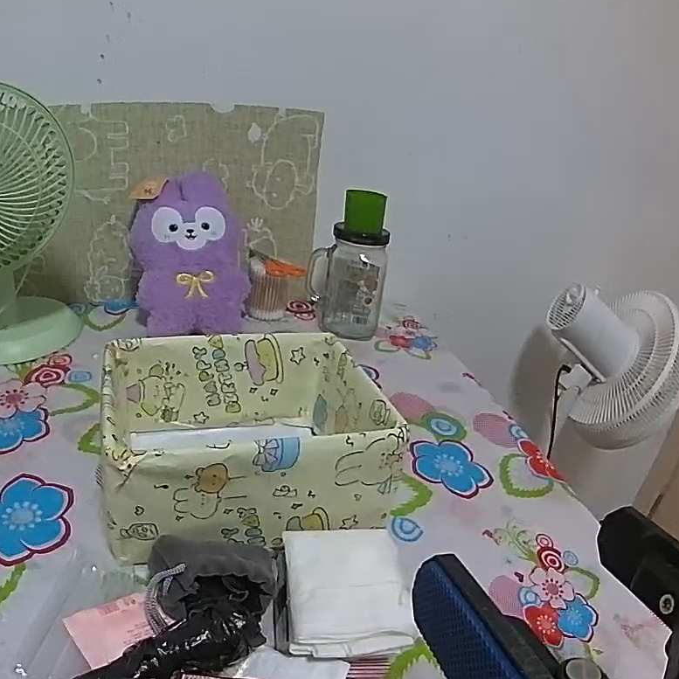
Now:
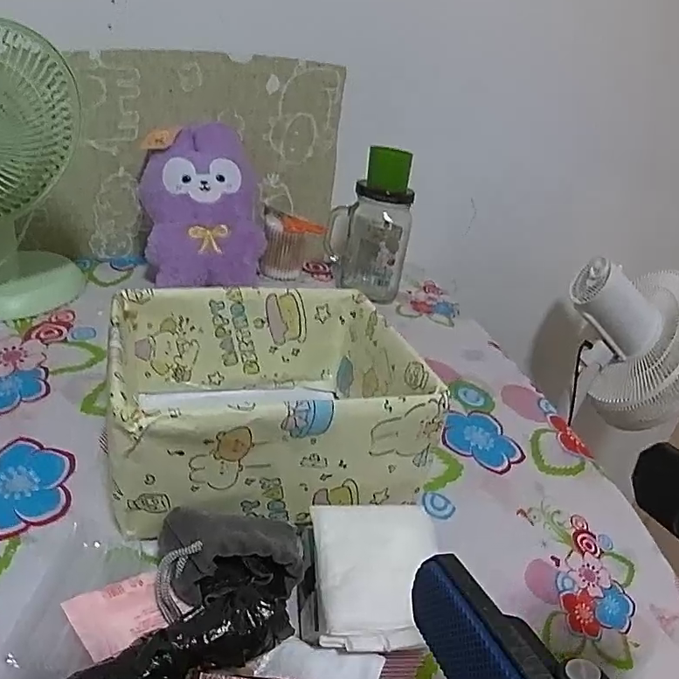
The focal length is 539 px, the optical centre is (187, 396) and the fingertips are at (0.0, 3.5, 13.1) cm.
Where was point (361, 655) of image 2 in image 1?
[327, 661]
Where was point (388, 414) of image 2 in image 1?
[350, 449]
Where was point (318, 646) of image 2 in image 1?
[289, 653]
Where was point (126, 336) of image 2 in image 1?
[117, 381]
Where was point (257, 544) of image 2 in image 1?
[234, 566]
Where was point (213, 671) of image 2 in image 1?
[194, 673]
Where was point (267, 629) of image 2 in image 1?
[240, 637]
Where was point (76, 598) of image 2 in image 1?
[76, 614]
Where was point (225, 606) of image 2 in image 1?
[204, 618]
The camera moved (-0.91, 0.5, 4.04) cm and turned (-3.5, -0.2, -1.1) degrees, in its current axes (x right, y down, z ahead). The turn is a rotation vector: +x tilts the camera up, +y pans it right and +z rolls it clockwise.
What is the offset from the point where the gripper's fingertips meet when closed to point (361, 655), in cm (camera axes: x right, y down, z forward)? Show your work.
Match in image 1: (327, 661)
Lens distortion: too large to triangulate
Depth ≈ 23.3 cm
Right of the camera ≈ 8.6 cm
Down from the camera ≈ 12.8 cm
From the fingertips = (right, down, depth) - fingertips = (8.6, 12.8, 23.3) - (0.0, 3.5, 13.1) = (8.6, 9.3, 10.2) cm
Would the fingertips close on that exact spot? no
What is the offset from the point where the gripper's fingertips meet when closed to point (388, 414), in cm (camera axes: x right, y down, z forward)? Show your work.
Match in image 1: (350, 449)
Lens distortion: too large to triangulate
Depth ≈ 28.3 cm
Right of the camera ≈ 11.1 cm
Down from the camera ≈ 1.0 cm
From the fingertips = (right, down, depth) - fingertips = (11.1, 1.0, 28.3) - (0.0, 3.5, 13.1) = (11.1, -2.5, 15.2) cm
Would the fingertips close on that exact spot? no
